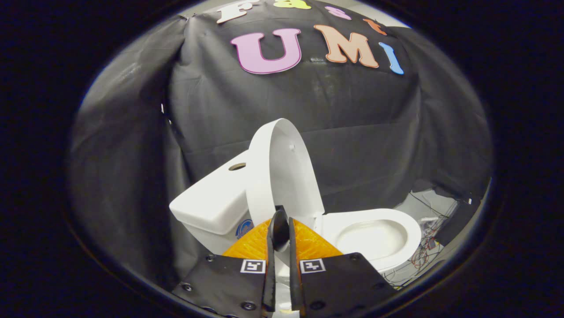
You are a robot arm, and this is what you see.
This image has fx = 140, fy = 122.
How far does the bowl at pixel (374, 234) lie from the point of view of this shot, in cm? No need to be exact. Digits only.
40
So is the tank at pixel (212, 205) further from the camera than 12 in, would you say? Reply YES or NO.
NO
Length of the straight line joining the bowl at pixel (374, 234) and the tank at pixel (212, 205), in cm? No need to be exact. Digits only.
54
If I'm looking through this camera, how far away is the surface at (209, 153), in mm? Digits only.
578
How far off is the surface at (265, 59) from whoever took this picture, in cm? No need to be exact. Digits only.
46
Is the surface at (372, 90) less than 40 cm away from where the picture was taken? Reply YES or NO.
NO
